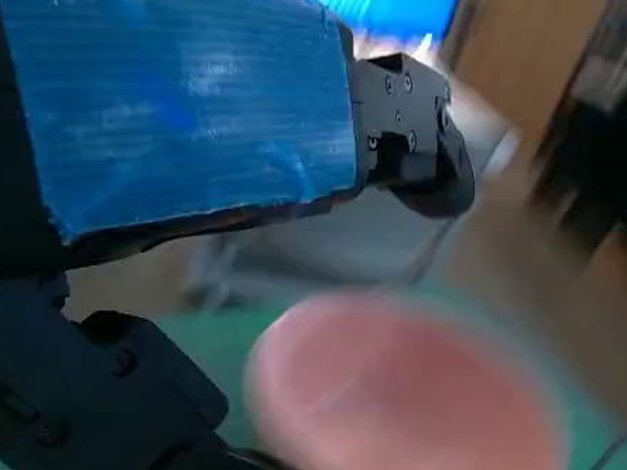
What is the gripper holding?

Nothing that can be seen

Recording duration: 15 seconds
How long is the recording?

The recording is 15 seconds long.

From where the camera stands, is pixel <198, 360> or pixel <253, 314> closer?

Going with pixel <198, 360>.

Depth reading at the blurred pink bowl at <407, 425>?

That's 398 millimetres.

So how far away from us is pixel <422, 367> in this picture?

421 millimetres, roughly.

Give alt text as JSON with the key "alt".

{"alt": "Black gripper with blue tape above a blurred pink round object on a green surface"}

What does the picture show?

A close-up of a black robot gripper part covered in blue tape, with a blurry pink round object on a green surface behind it.

